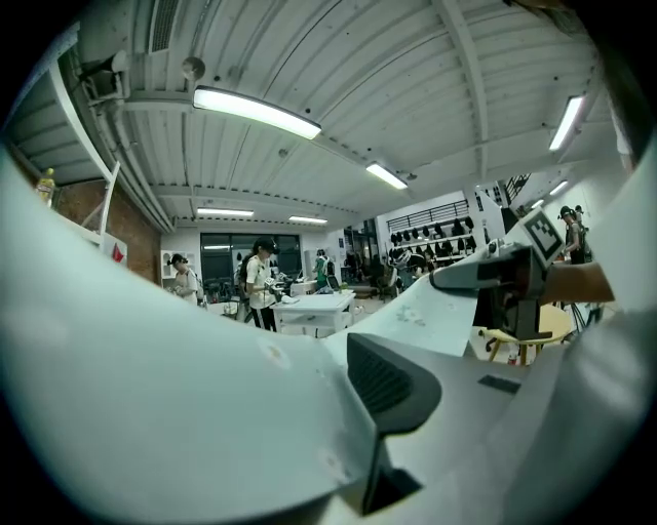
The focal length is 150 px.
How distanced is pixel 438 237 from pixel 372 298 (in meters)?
2.520

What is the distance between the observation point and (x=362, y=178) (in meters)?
3.021

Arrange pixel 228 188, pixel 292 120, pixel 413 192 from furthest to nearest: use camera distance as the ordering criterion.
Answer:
pixel 413 192, pixel 228 188, pixel 292 120

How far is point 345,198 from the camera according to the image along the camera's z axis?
3.943 m

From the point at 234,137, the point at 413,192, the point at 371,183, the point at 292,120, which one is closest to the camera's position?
the point at 292,120

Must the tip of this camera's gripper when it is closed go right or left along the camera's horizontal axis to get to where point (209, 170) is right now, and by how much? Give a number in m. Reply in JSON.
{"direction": "left", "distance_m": 1.972}

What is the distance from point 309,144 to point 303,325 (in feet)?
6.968

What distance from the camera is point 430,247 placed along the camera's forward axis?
3.222m

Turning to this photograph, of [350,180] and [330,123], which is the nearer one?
[330,123]

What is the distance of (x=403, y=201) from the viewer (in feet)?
13.298

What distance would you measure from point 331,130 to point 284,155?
2.613 feet

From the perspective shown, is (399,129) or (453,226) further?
(453,226)

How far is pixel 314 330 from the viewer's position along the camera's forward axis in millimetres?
2556

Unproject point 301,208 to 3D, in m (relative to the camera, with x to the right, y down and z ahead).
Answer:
(-0.701, -1.346, 3.831)

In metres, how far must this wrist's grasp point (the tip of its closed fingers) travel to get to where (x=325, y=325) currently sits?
1.459

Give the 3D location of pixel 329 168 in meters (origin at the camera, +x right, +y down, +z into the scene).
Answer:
(0.008, -1.698, 2.597)

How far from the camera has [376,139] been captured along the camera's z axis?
1905mm

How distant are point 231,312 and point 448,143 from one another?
17.751ft

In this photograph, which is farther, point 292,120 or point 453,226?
point 453,226

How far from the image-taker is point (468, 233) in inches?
102.60

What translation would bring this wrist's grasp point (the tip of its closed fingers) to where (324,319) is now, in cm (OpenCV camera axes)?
(-4.7, 57.7, 148.7)

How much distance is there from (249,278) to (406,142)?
2971 mm

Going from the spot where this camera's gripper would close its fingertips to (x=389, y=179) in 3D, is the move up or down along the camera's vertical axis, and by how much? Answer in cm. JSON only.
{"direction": "up", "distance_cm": 148.1}

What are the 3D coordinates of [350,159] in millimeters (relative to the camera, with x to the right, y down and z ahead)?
(330, -1527, 2069)

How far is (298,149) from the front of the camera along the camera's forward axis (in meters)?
2.003

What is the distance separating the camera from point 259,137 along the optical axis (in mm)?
1635

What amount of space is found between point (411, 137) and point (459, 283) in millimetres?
2757
